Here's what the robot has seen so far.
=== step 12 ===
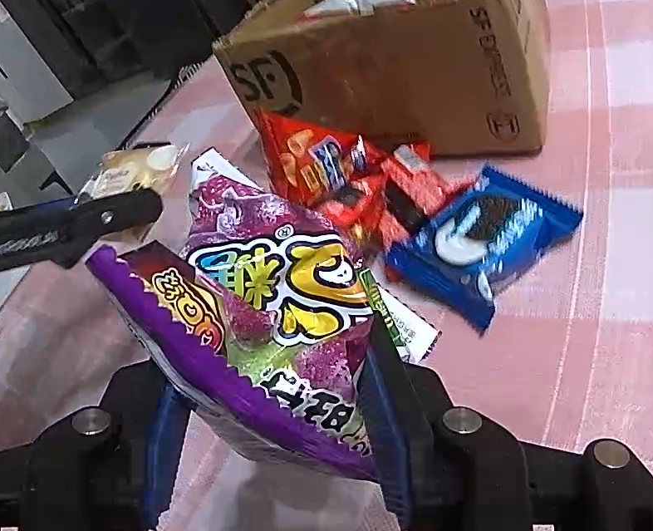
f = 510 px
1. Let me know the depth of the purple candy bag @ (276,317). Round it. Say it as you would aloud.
eleven centimetres
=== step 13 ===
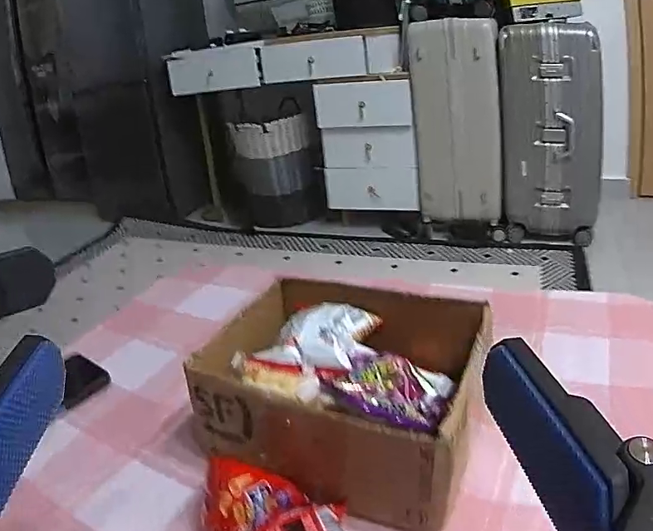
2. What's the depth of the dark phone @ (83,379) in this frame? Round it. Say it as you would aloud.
forty-nine centimetres
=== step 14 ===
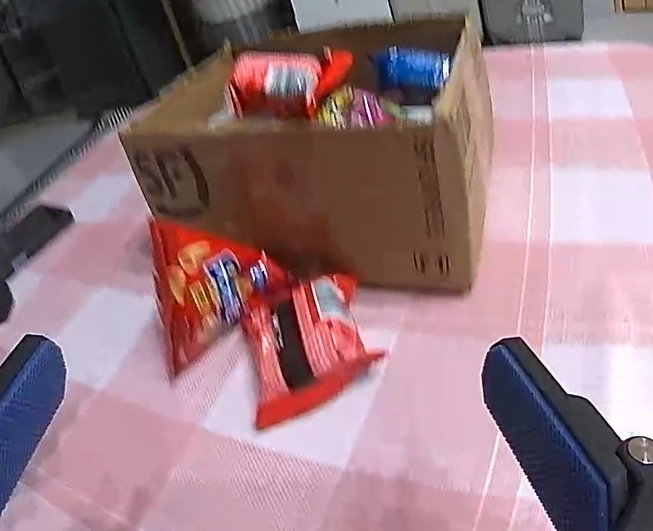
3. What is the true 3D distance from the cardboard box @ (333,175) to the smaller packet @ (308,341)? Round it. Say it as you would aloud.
eight centimetres
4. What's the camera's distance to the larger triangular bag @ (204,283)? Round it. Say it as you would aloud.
twenty-six centimetres
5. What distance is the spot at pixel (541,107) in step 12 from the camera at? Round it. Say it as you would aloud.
twenty-six centimetres
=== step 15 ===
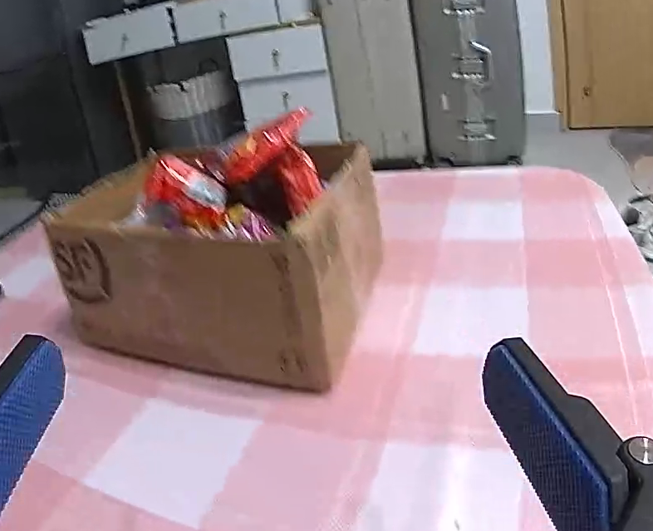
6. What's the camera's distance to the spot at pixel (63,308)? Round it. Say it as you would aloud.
forty-one centimetres
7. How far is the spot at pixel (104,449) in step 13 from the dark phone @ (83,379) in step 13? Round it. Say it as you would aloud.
eleven centimetres
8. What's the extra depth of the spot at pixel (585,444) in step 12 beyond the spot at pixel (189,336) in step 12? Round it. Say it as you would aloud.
seven centimetres
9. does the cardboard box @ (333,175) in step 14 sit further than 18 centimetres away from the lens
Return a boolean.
true
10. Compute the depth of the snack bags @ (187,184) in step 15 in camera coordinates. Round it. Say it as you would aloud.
thirty-two centimetres
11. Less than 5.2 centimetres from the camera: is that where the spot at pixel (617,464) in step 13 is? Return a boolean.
false
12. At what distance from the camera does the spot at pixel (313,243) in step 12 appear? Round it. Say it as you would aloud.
twelve centimetres
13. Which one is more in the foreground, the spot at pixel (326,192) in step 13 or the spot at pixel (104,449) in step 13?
the spot at pixel (104,449) in step 13
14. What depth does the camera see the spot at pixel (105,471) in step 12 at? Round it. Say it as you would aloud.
seven centimetres
